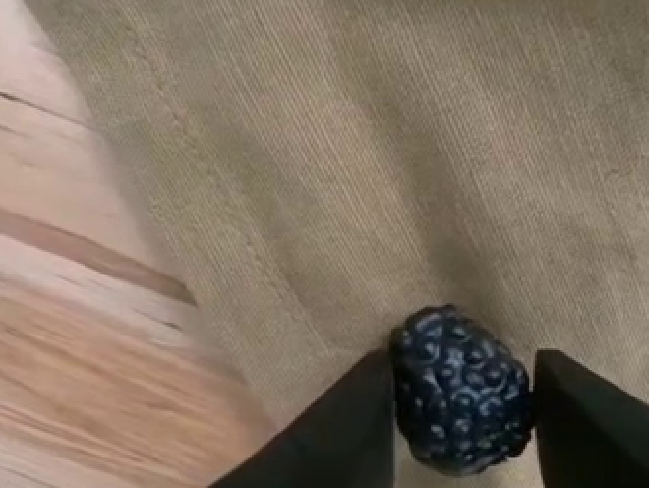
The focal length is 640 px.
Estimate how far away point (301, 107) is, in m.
0.094
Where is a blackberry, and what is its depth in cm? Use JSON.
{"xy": [461, 388], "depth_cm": 9.6}
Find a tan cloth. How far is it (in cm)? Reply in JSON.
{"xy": [634, 130], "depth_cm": 9.3}
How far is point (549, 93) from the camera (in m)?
0.092
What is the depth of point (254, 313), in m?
0.112
